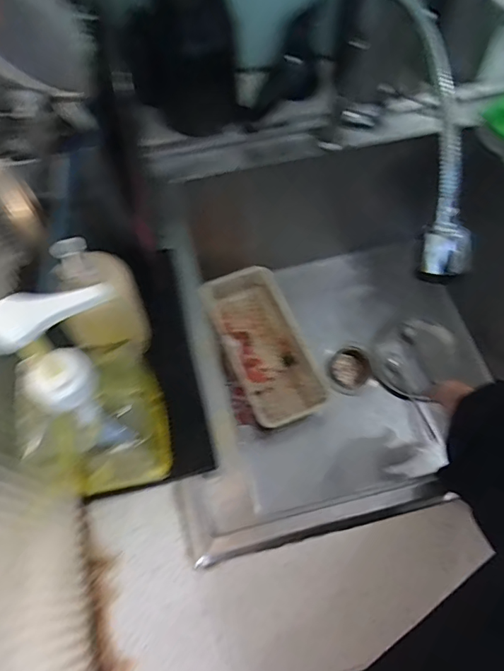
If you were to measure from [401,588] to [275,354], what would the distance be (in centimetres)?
47.2

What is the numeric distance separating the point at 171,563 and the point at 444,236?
42.2cm

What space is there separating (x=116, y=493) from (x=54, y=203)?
1.016ft

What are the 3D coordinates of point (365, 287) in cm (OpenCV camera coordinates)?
(22.6, -9.5, 96.0)

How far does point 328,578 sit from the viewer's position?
0.474m

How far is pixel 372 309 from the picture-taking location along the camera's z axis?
0.959 metres

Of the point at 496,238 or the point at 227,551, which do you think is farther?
the point at 496,238

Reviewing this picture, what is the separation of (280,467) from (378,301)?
378mm

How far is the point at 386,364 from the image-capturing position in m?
0.877

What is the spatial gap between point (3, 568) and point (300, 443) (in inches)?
20.63

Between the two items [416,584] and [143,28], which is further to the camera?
[143,28]

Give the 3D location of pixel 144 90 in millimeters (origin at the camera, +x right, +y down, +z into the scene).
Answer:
(-164, -372, 739)

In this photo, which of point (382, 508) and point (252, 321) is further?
point (252, 321)

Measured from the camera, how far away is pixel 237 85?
728mm

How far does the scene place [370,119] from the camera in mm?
707

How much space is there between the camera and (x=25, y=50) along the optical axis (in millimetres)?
398

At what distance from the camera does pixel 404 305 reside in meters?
0.945

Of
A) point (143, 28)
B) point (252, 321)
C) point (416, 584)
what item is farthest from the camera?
point (252, 321)

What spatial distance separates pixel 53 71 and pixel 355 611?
22.09 inches

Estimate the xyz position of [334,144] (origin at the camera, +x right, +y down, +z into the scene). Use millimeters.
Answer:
(124, -287, 730)

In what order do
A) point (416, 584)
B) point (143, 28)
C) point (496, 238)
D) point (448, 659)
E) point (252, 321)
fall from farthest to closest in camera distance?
point (252, 321), point (496, 238), point (143, 28), point (416, 584), point (448, 659)

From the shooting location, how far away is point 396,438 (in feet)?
2.701

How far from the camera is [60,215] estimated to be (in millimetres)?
508
